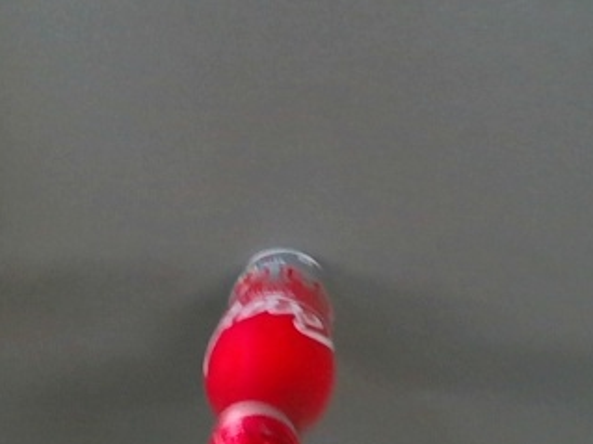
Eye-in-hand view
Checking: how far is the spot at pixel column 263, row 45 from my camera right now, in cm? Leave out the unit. 35.0
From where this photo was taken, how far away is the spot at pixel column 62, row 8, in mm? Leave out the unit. 348
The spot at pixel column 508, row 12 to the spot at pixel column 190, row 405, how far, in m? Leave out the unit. 0.259
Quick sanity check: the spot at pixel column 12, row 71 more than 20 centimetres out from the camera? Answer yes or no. Yes.
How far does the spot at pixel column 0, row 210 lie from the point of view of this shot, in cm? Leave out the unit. 36.6
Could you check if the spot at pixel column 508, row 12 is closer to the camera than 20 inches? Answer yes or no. Yes.
